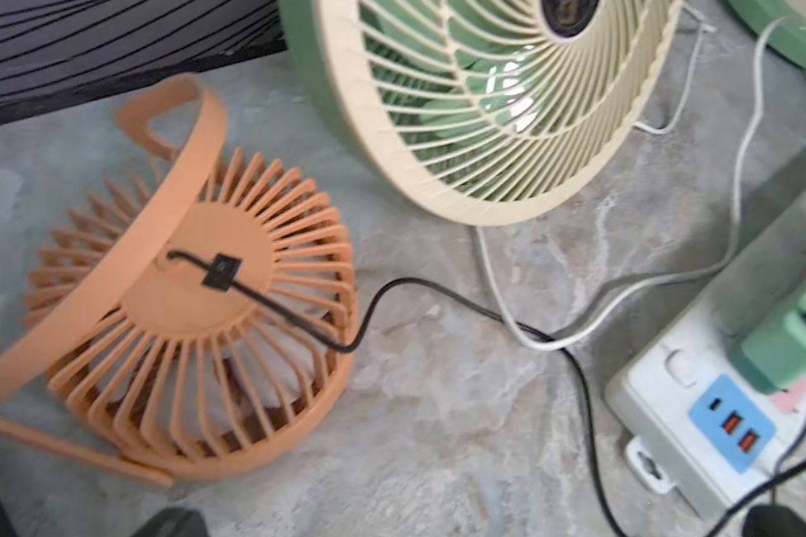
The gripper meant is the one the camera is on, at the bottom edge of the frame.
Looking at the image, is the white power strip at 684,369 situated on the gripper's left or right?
Right for the white power strip at 684,369.
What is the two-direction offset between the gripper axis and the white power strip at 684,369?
It's 10.3 centimeters to the right and 9.7 centimeters down.
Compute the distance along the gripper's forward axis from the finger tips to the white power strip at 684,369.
About 14.9 centimeters along the axis.
